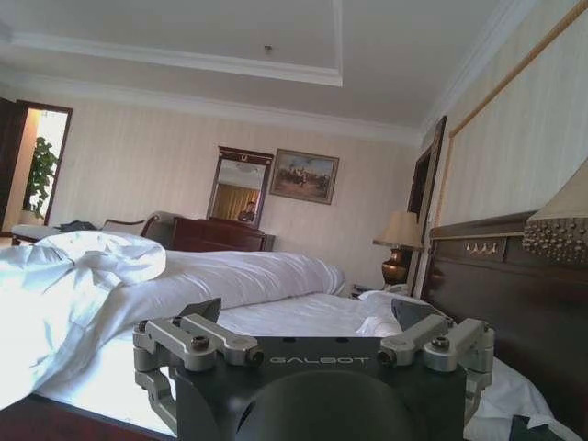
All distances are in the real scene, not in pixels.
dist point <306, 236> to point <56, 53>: 3.7 m
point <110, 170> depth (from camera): 5.0 m
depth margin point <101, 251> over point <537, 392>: 0.2 m
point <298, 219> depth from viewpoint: 4.6 m
